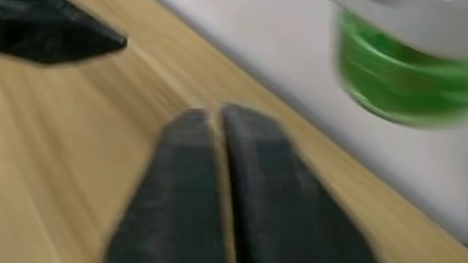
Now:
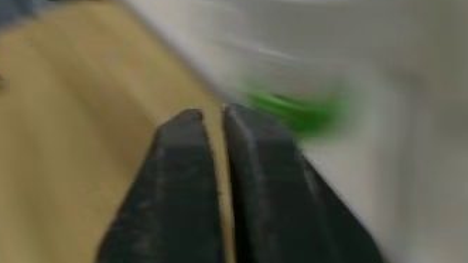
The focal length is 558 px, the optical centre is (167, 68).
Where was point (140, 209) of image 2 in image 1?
on the gripper
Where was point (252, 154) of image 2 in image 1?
on the gripper
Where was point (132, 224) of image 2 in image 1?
on the gripper
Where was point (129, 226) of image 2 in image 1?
on the gripper
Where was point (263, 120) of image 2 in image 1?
on the gripper
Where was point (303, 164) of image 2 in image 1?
on the gripper
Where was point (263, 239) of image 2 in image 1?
on the gripper
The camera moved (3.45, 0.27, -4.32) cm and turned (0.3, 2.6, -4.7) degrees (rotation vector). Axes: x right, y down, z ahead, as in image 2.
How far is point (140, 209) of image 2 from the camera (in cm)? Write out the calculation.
In image 1: it moves with the camera, so can't triangulate
Estimated depth ≈ 7.0 cm
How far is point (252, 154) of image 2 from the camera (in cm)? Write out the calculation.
In image 1: it moves with the camera, so can't triangulate
Estimated depth ≈ 7.6 cm
